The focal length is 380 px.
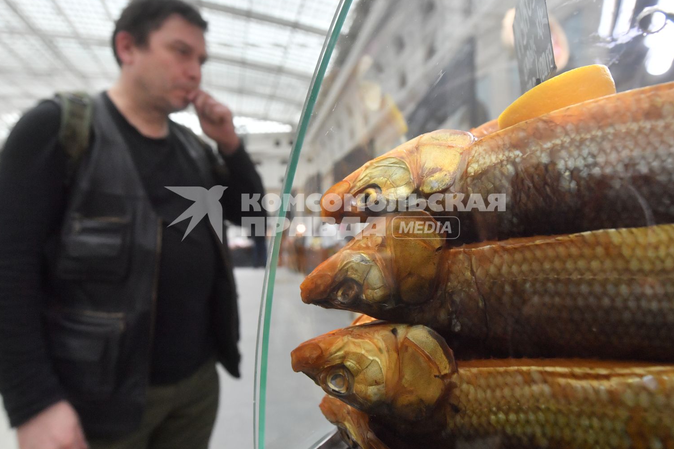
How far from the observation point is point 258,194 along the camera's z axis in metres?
1.05

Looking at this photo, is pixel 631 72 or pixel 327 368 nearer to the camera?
pixel 327 368

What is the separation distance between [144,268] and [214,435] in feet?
4.38

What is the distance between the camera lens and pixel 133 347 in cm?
77

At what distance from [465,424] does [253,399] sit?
22 centimetres

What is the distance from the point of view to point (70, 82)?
29.1 ft

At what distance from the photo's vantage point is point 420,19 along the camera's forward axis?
0.48 meters

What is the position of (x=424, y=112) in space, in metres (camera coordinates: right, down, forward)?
(0.09, -0.11, 0.38)

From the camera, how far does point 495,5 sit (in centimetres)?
57

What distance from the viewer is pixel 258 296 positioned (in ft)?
11.6

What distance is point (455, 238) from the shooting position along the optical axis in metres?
0.29

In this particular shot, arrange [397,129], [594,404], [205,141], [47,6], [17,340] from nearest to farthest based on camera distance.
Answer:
[594,404] < [397,129] < [17,340] < [205,141] < [47,6]

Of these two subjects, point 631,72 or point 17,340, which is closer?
point 631,72

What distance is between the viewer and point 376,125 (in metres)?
0.37

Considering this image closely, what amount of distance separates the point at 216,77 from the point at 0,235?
863 cm

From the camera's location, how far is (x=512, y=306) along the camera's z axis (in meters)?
0.26

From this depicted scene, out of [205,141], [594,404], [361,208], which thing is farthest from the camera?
[205,141]

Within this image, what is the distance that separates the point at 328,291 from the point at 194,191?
0.74m

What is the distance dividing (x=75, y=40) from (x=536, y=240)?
29.1 feet

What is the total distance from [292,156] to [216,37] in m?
7.46

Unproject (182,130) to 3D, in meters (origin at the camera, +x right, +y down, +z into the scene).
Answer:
(-0.42, -0.26, 1.04)

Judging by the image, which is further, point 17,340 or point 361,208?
point 17,340

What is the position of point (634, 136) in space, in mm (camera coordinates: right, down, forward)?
(180, -54, 230)
